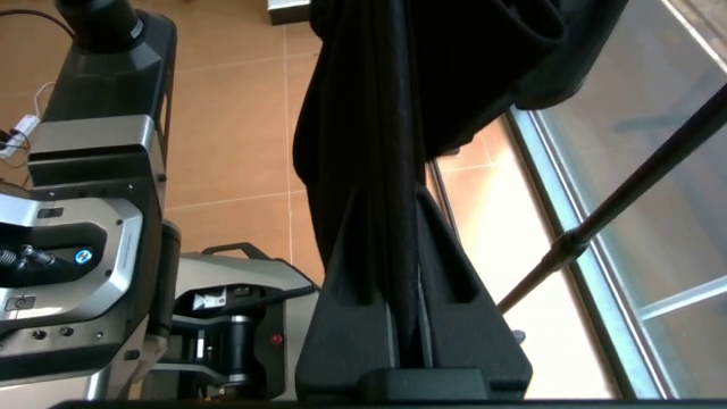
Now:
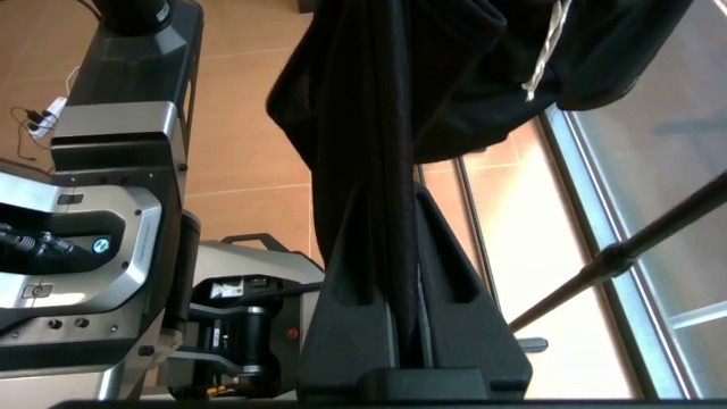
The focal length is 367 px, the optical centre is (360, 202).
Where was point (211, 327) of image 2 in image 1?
[195, 338]
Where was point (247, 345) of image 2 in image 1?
[231, 355]
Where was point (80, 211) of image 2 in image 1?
[60, 224]
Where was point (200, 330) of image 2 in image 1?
[183, 341]
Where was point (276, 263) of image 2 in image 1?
[258, 271]
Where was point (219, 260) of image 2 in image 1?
[201, 271]
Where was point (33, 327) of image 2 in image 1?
[17, 339]
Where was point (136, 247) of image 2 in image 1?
[119, 255]
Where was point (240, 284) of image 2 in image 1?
[222, 294]
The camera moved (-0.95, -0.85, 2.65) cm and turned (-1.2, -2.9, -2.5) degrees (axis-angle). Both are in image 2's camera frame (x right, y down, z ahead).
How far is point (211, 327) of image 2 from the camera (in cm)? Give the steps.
Match in image 1: (195, 338)
Lens distortion: small
With the camera's turn undone = (195, 338) rotated by (1.2, 2.9, 2.5) degrees = (213, 320)
Disparity in y = 320 - 327 = -7 px, too small to triangulate
Depth: about 91.1 cm
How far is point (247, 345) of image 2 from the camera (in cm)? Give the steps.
Match in image 1: (231, 355)
Lens distortion: small
With the camera's turn undone = (231, 355) rotated by (1.2, 2.9, 2.5) degrees = (246, 338)
Disparity in y = 338 - 345 = -7 px, too small to triangulate
Depth: about 92.9 cm
